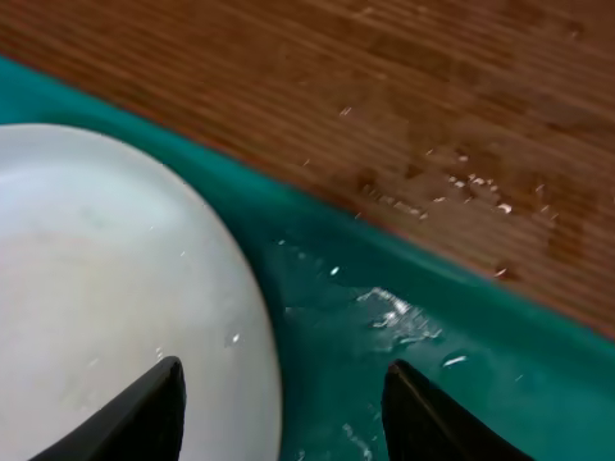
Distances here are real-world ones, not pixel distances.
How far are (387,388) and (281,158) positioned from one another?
95mm

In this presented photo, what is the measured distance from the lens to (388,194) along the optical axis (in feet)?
0.511

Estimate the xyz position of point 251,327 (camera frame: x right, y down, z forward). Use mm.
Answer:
(-19, 32, 139)

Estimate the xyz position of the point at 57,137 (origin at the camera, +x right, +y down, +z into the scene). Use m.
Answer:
(-0.090, -0.033, 0.142)

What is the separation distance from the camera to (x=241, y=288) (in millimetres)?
140

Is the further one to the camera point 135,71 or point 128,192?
point 135,71

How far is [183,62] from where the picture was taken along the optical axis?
166mm

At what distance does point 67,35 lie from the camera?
0.557 ft

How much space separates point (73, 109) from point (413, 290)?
5.89 inches

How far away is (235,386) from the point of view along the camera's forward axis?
13.7 cm

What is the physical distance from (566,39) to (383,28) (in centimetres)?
6.7

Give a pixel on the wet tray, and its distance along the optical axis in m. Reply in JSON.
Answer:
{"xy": [491, 373], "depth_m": 0.144}

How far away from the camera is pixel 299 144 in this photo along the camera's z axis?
16.0cm

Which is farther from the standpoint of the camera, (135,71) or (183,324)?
(135,71)

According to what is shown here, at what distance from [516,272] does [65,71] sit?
0.194 metres

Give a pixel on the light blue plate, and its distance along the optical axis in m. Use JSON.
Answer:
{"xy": [69, 295], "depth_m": 0.147}

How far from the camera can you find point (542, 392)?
0.144 m

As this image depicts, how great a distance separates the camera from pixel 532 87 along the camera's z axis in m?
0.158
